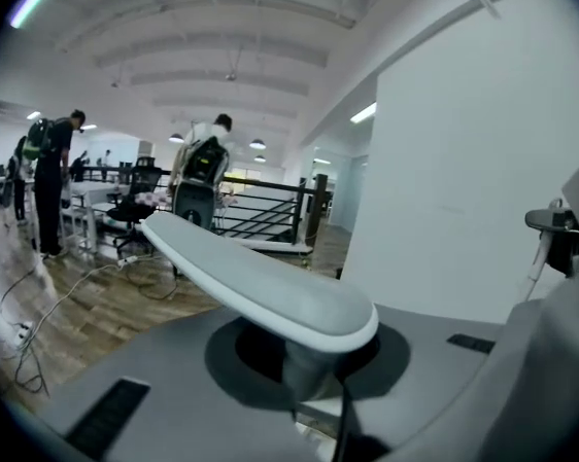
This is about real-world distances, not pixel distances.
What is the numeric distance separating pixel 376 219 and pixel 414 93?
859 mm

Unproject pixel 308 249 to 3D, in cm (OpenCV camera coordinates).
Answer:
(29.4, 29.1, 240.7)

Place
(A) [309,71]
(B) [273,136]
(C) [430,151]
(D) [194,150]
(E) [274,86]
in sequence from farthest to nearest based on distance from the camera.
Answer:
(B) [273,136] → (E) [274,86] → (A) [309,71] → (D) [194,150] → (C) [430,151]

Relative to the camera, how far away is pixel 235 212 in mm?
2302

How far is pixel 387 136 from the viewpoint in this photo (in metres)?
0.825

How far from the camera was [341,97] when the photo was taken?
1.401 metres

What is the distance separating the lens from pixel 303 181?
3.430 meters

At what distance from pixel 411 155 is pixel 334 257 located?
1970 mm

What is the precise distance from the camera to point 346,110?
5.253 feet

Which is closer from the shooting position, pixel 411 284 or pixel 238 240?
pixel 411 284

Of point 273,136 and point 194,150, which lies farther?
point 273,136

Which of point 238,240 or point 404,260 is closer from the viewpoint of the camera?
point 404,260

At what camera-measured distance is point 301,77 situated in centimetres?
269.9

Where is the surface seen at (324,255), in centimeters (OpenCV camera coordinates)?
(55.4, 40.6, 247.3)

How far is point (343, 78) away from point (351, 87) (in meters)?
0.434

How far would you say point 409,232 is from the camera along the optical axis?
0.671 m

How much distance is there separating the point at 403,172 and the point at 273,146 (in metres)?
5.690

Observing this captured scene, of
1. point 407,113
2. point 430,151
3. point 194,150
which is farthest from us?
point 194,150

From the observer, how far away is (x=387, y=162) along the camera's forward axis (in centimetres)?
83.5

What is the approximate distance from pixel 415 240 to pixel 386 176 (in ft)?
1.508

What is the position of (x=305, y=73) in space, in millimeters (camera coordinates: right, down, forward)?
(298, -3583, 2524)

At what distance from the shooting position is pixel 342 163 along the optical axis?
4.436 metres

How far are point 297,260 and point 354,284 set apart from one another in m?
1.151
